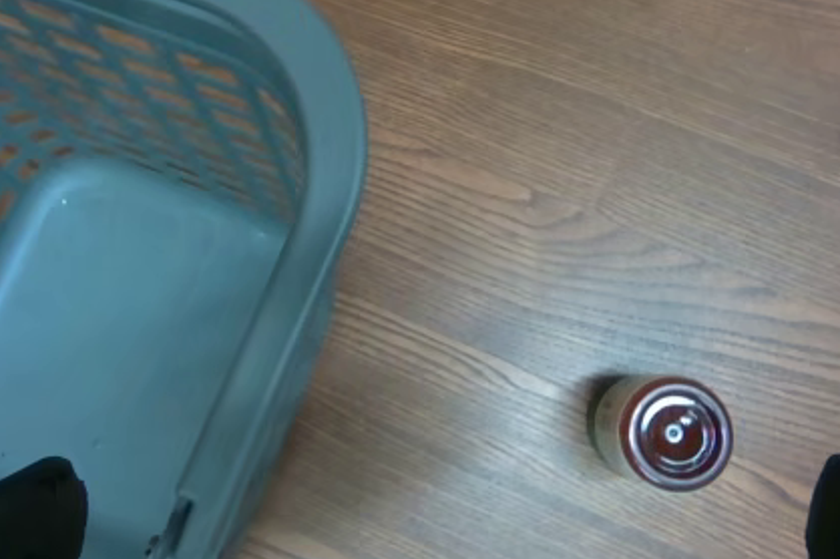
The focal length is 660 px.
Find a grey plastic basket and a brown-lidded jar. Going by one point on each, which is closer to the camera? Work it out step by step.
Grey plastic basket: at (73, 129), depth ≈ 41.2 cm
Brown-lidded jar: at (662, 425), depth ≈ 36.3 cm
Depths: 36.3 < 41.2
Closer: brown-lidded jar
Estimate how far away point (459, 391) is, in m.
0.454
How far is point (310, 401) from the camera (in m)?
0.454
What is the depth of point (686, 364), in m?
0.455
